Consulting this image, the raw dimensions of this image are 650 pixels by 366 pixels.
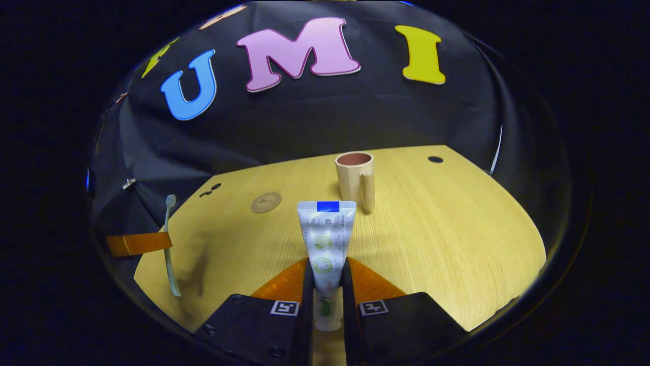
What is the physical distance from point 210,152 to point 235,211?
0.42m

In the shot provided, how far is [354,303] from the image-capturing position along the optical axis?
0.232 ft

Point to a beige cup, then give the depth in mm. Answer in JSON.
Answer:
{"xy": [354, 176], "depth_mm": 305}

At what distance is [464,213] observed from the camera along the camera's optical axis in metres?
0.24

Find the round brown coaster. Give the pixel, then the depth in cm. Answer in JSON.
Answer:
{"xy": [265, 201], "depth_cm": 43.2}

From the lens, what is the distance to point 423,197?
315 millimetres

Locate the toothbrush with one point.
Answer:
[170,268]

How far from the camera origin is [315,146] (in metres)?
0.60

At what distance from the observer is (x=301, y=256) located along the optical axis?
25.4cm

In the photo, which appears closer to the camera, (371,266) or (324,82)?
(371,266)

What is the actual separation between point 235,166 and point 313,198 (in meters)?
0.49

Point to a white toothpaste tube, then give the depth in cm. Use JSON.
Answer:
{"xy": [325, 239], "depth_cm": 11.1}

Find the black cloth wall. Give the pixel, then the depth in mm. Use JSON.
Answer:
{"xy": [314, 122], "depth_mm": 524}

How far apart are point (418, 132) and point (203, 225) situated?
0.81 meters

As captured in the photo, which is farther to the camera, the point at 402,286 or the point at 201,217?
the point at 201,217

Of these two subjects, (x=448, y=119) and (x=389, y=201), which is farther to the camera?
(x=448, y=119)

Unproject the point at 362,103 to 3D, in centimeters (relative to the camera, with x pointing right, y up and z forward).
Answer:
(12.0, 31.3, 46.5)

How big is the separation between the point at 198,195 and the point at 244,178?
25.2 cm

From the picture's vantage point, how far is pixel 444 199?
0.29 meters

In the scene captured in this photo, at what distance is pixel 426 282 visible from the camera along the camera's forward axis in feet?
0.53

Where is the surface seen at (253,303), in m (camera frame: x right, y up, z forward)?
(-0.039, -0.071, 0.060)
